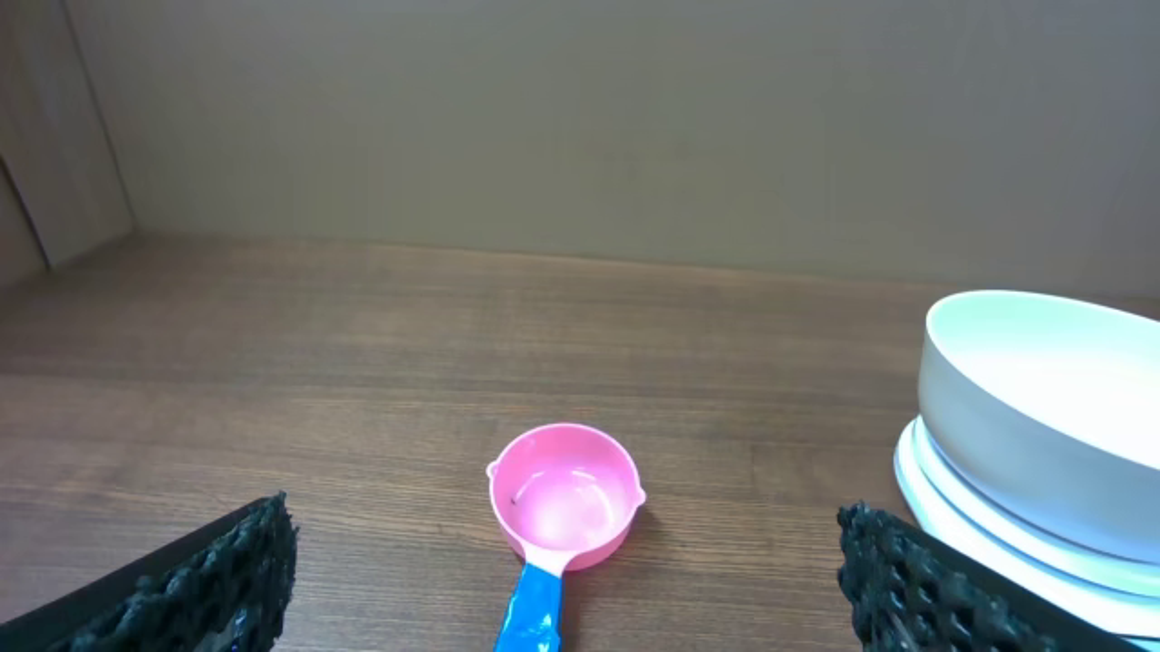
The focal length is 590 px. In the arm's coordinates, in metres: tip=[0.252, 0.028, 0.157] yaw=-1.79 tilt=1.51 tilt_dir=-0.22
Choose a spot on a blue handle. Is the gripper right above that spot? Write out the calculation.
Blue handle: pixel (530, 625)
Where the gripper would land: below the picture
Offset right in the picture ≈ -0.014 m
Offset up in the picture ≈ 0.083 m
Picture right, in the arm's axes = (cos(yaw), sin(yaw)) = (cos(-1.79), sin(-1.79)) = (-0.217, -0.976)
Picture up, in the arm's axes = (-sin(yaw), cos(yaw)) = (0.976, -0.217)
Move = offset right × picture right + offset up × picture up = -0.014 × (-0.217, -0.976) + 0.083 × (0.976, -0.217) = (0.084, -0.004) m
Target = tip + move = (0.252, 0.028) + (0.084, -0.004) = (0.336, 0.024) m
Length of the move = √(0.084² + (-0.004)²) = 0.084 m
Lined up (within 0.02 m)? 0.084 ≥ 0.02, so no
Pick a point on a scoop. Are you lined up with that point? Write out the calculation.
Scoop: pixel (566, 479)
Where the gripper would land: below the picture
Offset right in the picture ≈ -0.002 m
Offset up in the picture ≈ 0.177 m
Picture right, in the arm's axes = (cos(yaw), sin(yaw)) = (cos(-1.79), sin(-1.79)) = (-0.217, -0.976)
Picture up, in the arm's axes = (-sin(yaw), cos(yaw)) = (0.976, -0.217)
Move = offset right × picture right + offset up × picture up = -0.002 × (-0.217, -0.976) + 0.177 × (0.976, -0.217) = (0.173, -0.036) m
Target = tip + move = (0.252, 0.028) + (0.173, -0.036) = (0.425, -0.008) m
Length of the move = √(0.173² + (-0.036)²) = 0.177 m
Lined up (within 0.02 m)? 0.177 ≥ 0.02, so no
